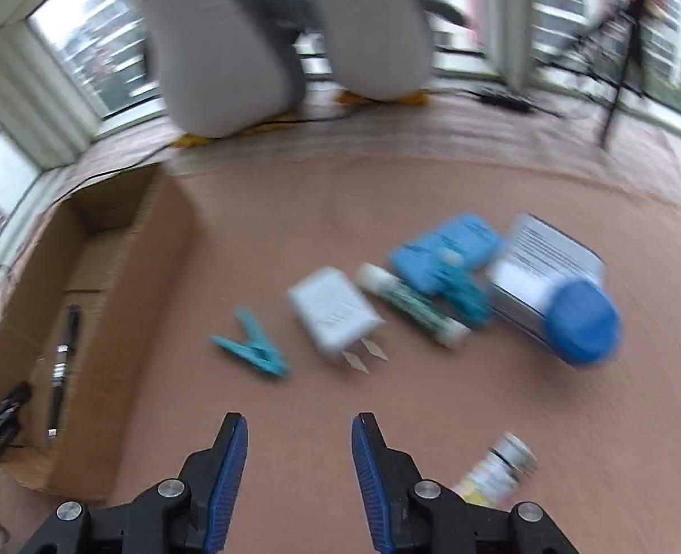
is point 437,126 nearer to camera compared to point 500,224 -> no
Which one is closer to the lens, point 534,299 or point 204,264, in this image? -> point 534,299
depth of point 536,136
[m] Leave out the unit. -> 0.295
